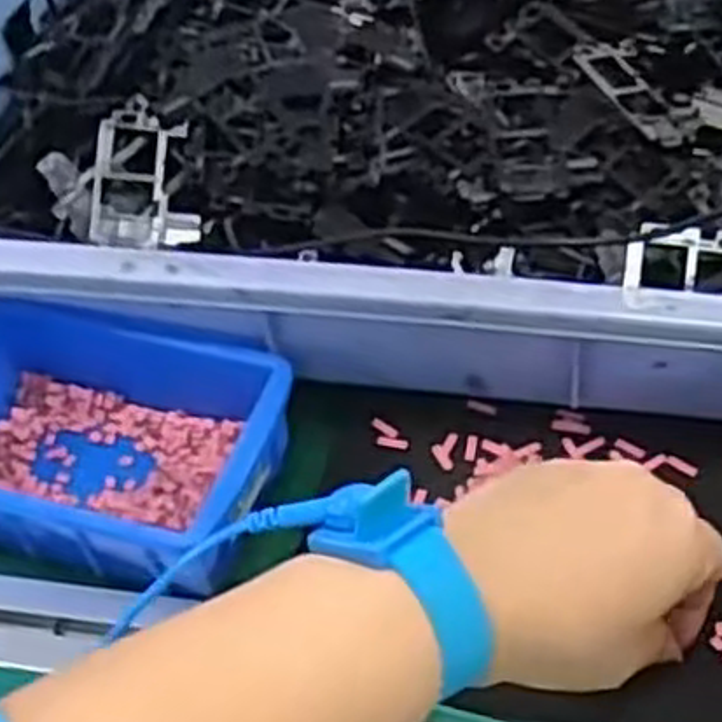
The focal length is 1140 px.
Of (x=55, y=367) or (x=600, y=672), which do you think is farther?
(x=55, y=367)

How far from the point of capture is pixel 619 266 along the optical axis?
19.09 inches

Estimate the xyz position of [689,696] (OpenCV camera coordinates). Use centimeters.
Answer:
(12.2, 12.4, 40.3)

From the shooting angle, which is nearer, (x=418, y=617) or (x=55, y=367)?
(x=418, y=617)

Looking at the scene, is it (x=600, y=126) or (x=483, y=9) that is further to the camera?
(x=483, y=9)

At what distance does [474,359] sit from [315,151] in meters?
0.117

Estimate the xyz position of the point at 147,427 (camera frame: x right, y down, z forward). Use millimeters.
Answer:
(-93, 30, 513)

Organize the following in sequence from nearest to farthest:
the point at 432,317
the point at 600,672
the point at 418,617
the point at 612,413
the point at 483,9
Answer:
the point at 418,617
the point at 600,672
the point at 432,317
the point at 612,413
the point at 483,9

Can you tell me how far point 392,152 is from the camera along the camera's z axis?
0.511 m

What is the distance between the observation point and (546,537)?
0.336m

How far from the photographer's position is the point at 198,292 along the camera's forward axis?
1.508 ft

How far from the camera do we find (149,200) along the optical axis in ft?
1.746

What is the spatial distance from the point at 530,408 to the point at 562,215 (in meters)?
0.083

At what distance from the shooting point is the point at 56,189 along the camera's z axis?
1.721 ft

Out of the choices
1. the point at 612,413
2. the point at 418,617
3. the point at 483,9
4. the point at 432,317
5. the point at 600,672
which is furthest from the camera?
the point at 483,9

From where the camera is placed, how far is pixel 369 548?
30.7cm

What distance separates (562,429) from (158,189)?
0.207 meters

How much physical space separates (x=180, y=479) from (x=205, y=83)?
0.179m

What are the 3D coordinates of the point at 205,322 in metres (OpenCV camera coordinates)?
(-0.063, -0.015, 0.486)

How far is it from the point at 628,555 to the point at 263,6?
1.157 feet

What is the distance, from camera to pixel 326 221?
496 mm

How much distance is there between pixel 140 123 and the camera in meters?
0.532

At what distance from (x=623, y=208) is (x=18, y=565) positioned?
305 mm
